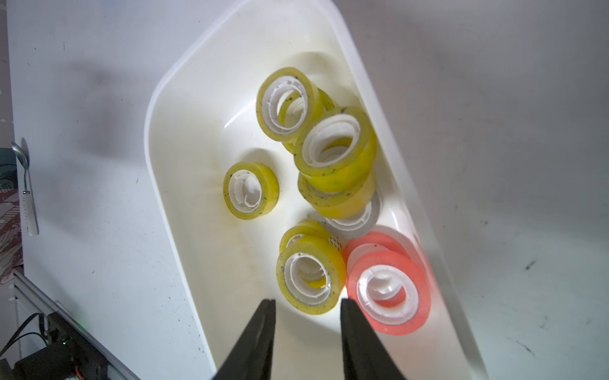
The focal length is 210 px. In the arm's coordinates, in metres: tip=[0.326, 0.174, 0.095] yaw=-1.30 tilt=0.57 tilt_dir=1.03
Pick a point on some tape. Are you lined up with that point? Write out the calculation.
Tape: at (250, 186)
Spot straight below the gripper: (339, 261)
Error right in the picture: about -0.093 m
Error up in the picture: about 0.045 m
Picture right, in the arm's axes = (cos(yaw), sin(yaw)) = (cos(-1.30), sin(-1.30)) = (0.267, -0.964)
Picture up, in the arm's axes = (-sin(yaw), cos(yaw)) = (0.964, 0.267)
Move = error right * picture right + error up * picture up = -0.093 * (0.267, -0.964) + 0.045 * (0.964, 0.267) = (0.019, 0.102) m
New position = tip + move = (0.326, 0.174) + (0.019, 0.102) = (0.345, 0.276) m
Length of the move = sqrt(0.019^2 + 0.102^2) = 0.104 m
Lined up (within 0.02 m)? 0.104 >= 0.02, so no
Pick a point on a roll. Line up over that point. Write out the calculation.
Roll: at (328, 168)
Spot straight below the gripper: (339, 261)
Error right in the picture: about 0.000 m
Error up in the picture: about 0.059 m
Picture right, in the arm's axes = (cos(yaw), sin(yaw)) = (cos(-1.30), sin(-1.30)) = (0.267, -0.964)
Picture up, in the arm's axes = (-sin(yaw), cos(yaw)) = (0.964, 0.267)
Move = error right * picture right + error up * picture up = 0.000 * (0.267, -0.964) + 0.059 * (0.964, 0.267) = (0.057, 0.016) m
New position = tip + move = (0.326, 0.174) + (0.057, 0.016) = (0.383, 0.190) m
Length of the move = sqrt(0.057^2 + 0.016^2) = 0.059 m
Lined up already (within 0.02 m)? 0.059 >= 0.02, so no
